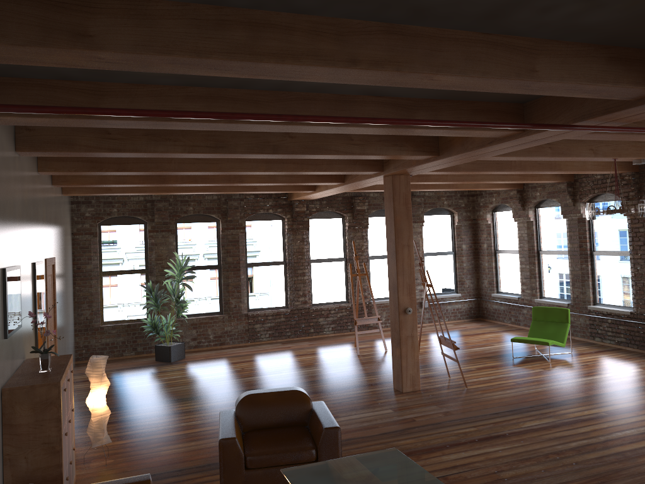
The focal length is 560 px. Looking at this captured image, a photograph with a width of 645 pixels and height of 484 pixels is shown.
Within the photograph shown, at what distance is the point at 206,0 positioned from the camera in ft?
8.80

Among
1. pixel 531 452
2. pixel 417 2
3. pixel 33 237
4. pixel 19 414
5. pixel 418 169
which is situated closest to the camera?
pixel 417 2

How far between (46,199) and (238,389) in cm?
385

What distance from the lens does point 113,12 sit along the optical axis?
8.43 ft

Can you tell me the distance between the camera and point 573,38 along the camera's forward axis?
11.3 feet

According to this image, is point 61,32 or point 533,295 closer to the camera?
point 61,32

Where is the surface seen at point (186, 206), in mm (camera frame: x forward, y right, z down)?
(11658, -2836, -205)

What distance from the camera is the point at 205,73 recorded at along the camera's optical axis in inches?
116

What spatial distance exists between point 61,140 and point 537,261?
401 inches

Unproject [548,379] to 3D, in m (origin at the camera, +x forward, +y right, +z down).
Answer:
(8.21, 3.32, 2.41)

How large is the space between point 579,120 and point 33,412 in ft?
16.0

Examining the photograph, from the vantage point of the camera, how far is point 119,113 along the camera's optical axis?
3335 millimetres

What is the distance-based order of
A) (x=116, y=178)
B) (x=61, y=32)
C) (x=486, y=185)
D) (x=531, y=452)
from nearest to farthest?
(x=61, y=32) < (x=531, y=452) < (x=116, y=178) < (x=486, y=185)

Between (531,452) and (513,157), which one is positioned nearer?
(531,452)

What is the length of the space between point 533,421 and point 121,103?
5.58 meters

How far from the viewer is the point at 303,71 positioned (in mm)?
2991

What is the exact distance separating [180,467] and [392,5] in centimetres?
485

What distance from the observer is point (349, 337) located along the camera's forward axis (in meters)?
12.3

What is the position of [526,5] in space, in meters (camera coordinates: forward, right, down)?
(2.90, 1.06, -1.10)

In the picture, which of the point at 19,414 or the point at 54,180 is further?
the point at 54,180

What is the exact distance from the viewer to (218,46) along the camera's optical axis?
2732mm

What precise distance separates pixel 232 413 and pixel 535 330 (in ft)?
21.9

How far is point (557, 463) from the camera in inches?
208
